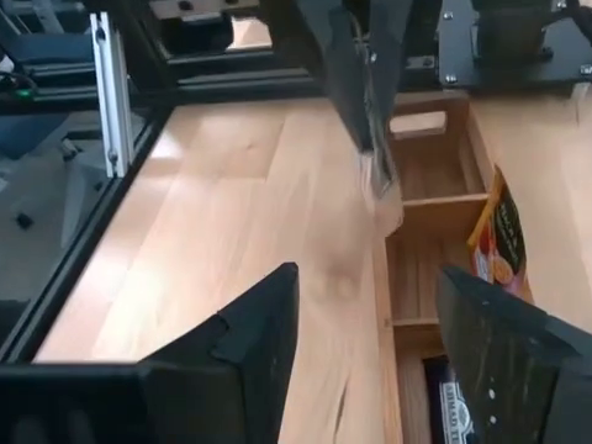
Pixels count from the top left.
estimated 3D distance, the point at 301,354 to the point at 197,258 (cm):
11.9
the point at 197,258 distance from lens (cm):
32.3
distance camera to the point at 435,262 (cm):
26.8
farther target (the point at 301,354, the point at 238,281):
point at 238,281
